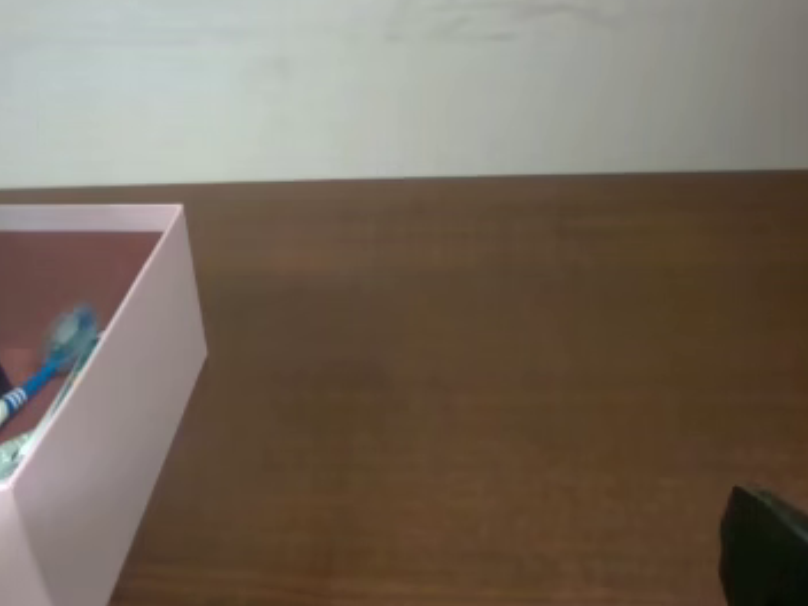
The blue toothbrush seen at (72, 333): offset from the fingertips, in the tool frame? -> 5.3 inches left, 5.0 inches down, 10.7 inches forward.
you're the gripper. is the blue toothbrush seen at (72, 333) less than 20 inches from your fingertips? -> Yes.
